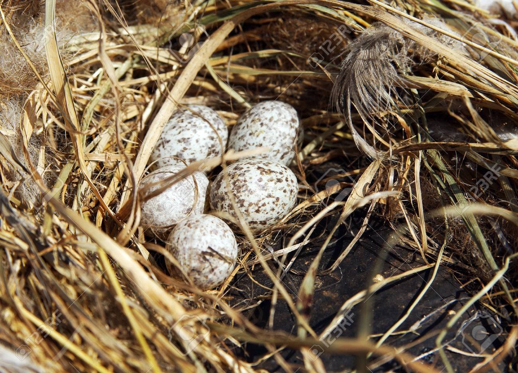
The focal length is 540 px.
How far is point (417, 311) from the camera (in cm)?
10.8
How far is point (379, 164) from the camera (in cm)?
12.3
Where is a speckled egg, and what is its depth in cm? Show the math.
Pixel: (256, 191)
Endpoints: (210, 191), (295, 193)
Apparent span = sqrt((295 - 210)**2 + (193 - 191)**2) = 85 px
Actual span ~ 1.9 cm
Distance = focal length * actual span / apparent span = 540 * 1.9 / 85 = 12.1 cm
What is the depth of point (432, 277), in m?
0.11
